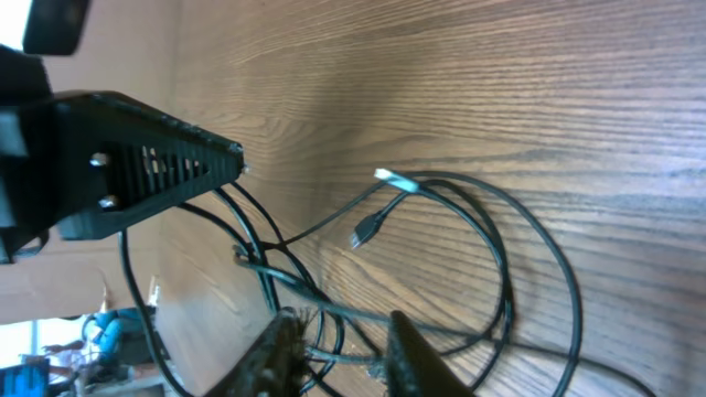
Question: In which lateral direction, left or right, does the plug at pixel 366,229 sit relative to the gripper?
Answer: right

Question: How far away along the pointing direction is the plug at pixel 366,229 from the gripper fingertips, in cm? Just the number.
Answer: 21.4

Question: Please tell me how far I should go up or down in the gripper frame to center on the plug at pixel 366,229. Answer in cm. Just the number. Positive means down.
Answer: 9.3

